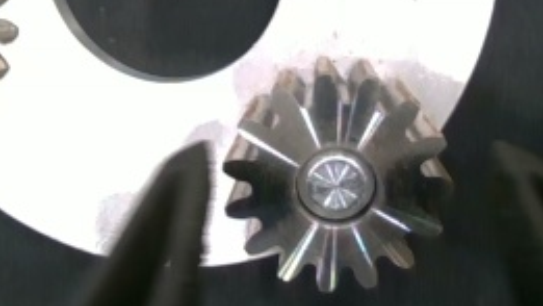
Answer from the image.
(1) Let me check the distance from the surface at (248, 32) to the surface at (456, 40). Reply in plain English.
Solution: Around 0.045 meters, point to point.
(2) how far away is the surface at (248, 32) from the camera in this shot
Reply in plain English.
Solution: That's 0.153 meters.
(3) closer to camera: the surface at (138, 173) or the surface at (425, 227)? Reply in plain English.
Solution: The surface at (425, 227), by the look of it.
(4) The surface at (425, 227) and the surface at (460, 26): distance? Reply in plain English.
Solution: Around 0.049 meters, point to point.
